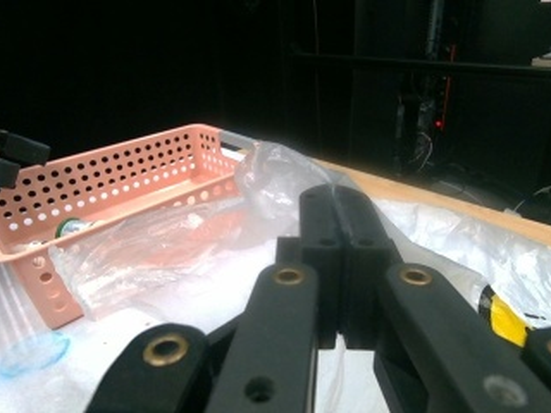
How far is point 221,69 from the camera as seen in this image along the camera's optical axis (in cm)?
130.6

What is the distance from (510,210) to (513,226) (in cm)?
141.8

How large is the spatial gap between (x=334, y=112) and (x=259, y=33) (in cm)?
50.8

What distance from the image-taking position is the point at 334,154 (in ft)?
5.90

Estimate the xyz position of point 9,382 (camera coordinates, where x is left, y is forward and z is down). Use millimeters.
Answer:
(194, 286, 129)

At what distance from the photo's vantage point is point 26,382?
284 mm

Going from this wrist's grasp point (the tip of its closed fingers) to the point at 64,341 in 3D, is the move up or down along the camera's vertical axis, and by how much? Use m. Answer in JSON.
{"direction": "down", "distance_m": 0.104}

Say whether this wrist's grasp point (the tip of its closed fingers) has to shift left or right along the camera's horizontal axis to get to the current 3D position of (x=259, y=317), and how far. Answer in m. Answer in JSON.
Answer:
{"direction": "left", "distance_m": 0.019}

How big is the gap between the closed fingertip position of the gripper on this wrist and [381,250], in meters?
0.03

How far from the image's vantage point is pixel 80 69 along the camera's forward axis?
994 mm

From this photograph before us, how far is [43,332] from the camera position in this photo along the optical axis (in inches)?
12.95

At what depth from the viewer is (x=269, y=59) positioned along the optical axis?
4.683ft

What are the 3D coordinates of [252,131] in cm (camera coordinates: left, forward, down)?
(8.8, 147.4, -29.3)

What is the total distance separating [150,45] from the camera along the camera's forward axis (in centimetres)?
111.1

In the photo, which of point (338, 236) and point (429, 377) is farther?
point (338, 236)

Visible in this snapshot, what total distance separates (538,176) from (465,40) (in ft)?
2.51

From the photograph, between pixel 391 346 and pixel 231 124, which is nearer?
pixel 391 346

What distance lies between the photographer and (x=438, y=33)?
5.991 feet

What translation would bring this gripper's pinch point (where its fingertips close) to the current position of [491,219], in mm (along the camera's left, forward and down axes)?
(-247, 327, 9)

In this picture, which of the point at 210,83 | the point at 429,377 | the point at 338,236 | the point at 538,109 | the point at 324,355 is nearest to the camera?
the point at 429,377

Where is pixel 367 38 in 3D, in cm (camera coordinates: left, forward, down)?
(-41.3, 164.3, -75.1)

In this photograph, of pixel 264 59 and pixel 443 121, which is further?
pixel 443 121

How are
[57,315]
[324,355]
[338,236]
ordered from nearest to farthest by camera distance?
[338,236]
[324,355]
[57,315]

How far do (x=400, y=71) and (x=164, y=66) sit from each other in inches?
28.12

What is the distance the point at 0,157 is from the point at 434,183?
185.0 centimetres

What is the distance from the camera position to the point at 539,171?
1.53m
